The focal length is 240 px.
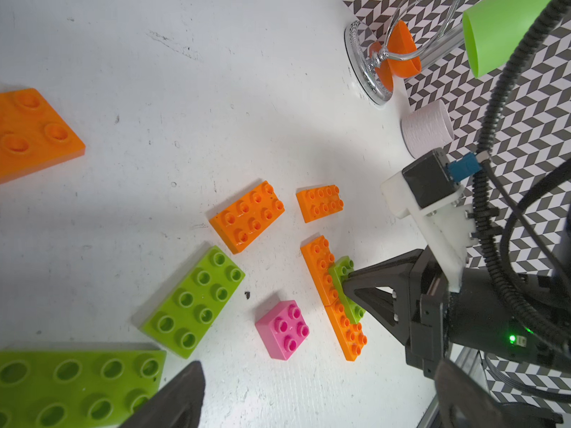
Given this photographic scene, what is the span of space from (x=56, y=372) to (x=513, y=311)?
24.6 cm

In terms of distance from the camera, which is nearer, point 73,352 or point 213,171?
point 73,352

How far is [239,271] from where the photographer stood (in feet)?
0.59

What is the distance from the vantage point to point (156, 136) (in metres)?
0.18

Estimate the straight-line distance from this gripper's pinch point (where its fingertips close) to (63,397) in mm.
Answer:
110

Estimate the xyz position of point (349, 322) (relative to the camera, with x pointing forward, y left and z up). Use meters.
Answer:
(0.247, -0.070, -0.110)

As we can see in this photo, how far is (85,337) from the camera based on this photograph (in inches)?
5.05

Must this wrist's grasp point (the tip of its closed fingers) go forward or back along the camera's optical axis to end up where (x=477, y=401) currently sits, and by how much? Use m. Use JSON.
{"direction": "back", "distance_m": 0.031}

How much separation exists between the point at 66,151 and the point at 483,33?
0.43 m

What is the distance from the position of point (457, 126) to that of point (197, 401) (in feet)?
2.60

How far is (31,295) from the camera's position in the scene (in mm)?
121

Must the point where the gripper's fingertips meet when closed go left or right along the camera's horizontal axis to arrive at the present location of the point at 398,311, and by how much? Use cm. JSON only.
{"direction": "right", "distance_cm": 8.7}

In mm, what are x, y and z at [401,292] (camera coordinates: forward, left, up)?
(186, -95, -60)

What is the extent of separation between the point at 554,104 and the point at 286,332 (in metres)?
0.72

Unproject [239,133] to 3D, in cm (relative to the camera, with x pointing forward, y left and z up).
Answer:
(23.1, 4.1, 6.9)

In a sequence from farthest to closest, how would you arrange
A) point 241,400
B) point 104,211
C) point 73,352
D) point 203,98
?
point 203,98, point 241,400, point 104,211, point 73,352

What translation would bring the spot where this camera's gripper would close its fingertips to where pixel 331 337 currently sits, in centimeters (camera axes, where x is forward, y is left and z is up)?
(15.1, -4.1, -6.7)

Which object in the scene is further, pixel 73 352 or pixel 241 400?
pixel 241 400

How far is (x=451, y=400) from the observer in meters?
0.07

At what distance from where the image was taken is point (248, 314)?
0.624ft

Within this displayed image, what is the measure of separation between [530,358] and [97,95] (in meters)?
0.32

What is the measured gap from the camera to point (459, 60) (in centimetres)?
62.1

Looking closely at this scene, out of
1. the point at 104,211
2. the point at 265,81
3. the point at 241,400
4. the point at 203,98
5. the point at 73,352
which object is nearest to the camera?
the point at 73,352

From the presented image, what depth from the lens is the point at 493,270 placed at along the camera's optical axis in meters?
0.15

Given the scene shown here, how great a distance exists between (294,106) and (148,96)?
0.17 meters

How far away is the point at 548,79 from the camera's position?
48.7 cm

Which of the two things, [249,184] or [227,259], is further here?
[249,184]
